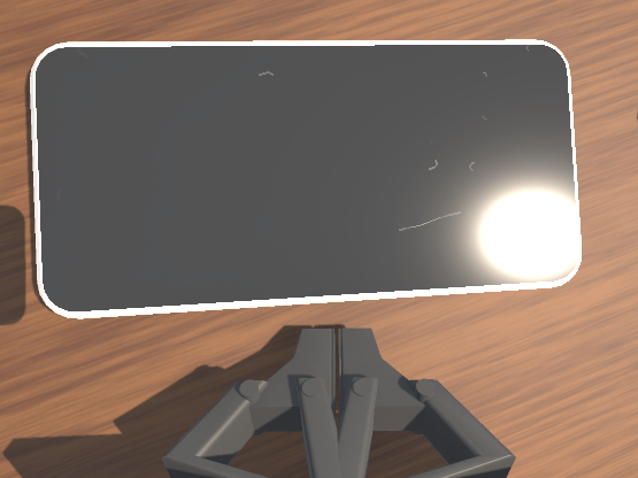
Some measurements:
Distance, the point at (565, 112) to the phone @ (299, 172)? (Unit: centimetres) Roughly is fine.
approx. 8 cm
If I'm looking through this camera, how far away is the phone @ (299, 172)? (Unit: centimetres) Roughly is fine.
approx. 14 cm
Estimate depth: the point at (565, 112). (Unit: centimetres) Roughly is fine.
approx. 15 cm
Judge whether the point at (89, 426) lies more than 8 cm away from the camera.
yes
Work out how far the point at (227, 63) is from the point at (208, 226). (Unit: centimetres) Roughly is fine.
approx. 5 cm
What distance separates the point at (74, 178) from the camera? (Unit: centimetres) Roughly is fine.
approx. 14 cm
